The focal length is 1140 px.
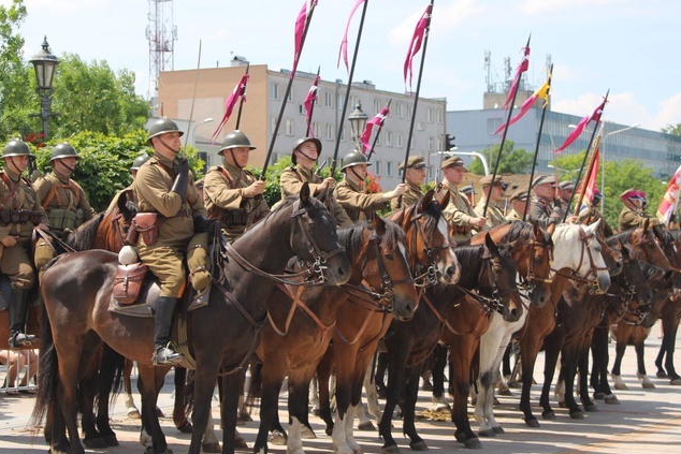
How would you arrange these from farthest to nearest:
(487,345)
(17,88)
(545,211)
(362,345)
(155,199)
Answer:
(17,88) > (545,211) > (487,345) > (362,345) > (155,199)

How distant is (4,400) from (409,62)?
8.12 metres

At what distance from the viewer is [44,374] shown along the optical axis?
11.7m

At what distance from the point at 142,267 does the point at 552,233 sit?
25.6 feet

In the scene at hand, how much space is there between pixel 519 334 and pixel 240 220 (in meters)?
5.27

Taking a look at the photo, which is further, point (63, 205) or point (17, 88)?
point (17, 88)

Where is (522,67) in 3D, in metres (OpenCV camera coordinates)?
(2.95, -2.59, 18.41)

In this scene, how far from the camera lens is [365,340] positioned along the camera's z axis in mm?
12757

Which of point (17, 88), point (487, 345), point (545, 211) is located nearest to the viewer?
point (487, 345)

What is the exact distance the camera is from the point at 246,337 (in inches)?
419

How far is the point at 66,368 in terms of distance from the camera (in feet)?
37.4

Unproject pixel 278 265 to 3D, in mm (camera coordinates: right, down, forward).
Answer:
(-589, 369, 10834)

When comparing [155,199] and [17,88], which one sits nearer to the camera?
[155,199]

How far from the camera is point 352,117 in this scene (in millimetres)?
23970

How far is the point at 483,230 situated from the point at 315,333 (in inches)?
213

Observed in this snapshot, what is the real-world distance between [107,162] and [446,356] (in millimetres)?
6307

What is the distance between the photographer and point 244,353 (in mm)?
10726

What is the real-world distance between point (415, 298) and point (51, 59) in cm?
948

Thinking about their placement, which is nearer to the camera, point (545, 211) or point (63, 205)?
point (63, 205)

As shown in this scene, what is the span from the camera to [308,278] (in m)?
10.6

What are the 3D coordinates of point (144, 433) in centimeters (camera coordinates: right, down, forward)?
(-221, 232, 1279)

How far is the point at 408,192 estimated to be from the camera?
14441 millimetres

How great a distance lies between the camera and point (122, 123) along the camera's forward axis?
64105 millimetres
